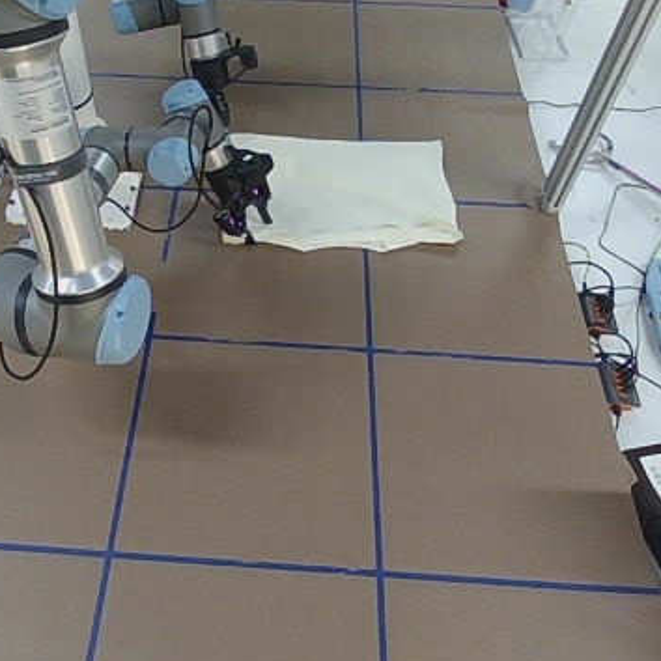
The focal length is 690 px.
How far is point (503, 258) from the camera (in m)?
1.365
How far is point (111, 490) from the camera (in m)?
1.080
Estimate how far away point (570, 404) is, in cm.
117.2
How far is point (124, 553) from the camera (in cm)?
102.1
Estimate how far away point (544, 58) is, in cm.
194.1
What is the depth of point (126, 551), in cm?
102.3
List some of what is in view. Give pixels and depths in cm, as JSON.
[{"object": "pink reach grabber stick", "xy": [604, 155], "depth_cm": 168.5}]
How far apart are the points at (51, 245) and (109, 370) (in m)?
0.452
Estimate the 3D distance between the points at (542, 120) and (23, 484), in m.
1.552
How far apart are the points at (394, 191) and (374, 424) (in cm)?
57.1
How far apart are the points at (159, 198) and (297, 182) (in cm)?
29.7
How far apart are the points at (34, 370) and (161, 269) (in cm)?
31.5
